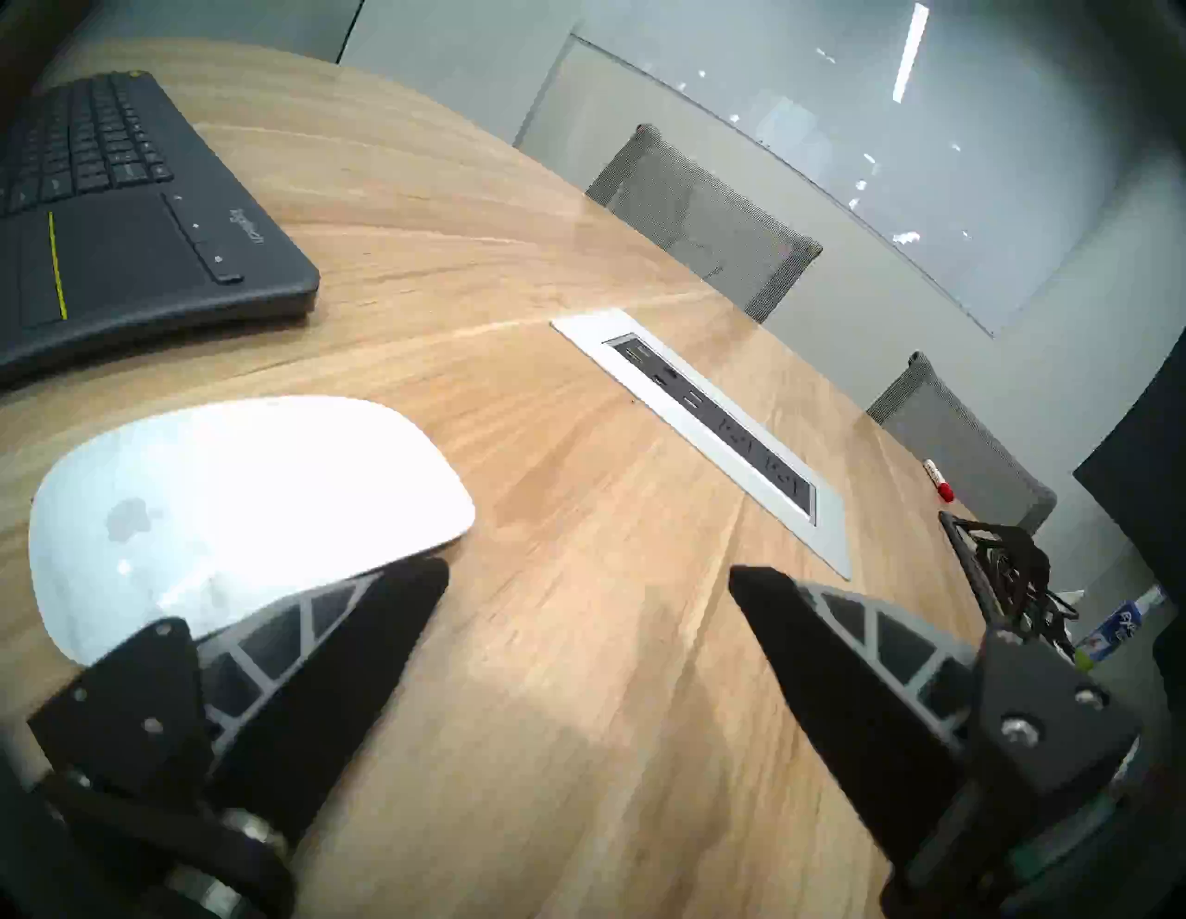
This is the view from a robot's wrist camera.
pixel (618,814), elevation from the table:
0.0 centimetres
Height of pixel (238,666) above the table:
3.0 centimetres
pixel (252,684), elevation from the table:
3.2 centimetres
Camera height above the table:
11.2 centimetres
